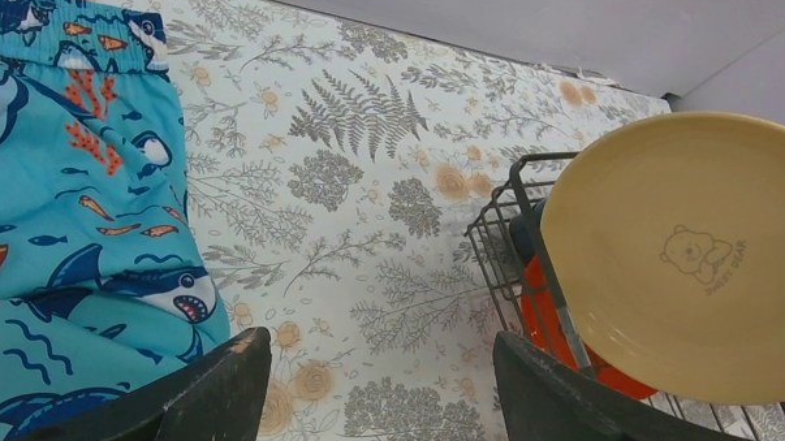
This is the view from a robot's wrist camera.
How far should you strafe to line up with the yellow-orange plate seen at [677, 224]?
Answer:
18.8 cm right.
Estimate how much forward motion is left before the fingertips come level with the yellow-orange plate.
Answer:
15.5 cm.
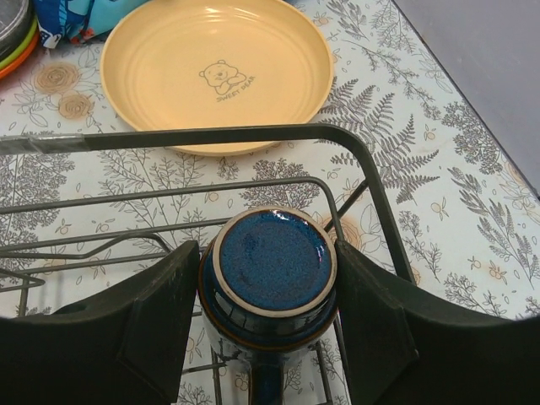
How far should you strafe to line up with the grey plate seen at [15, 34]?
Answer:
21.1 cm left.
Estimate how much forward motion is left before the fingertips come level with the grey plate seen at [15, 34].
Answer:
20.3 cm.
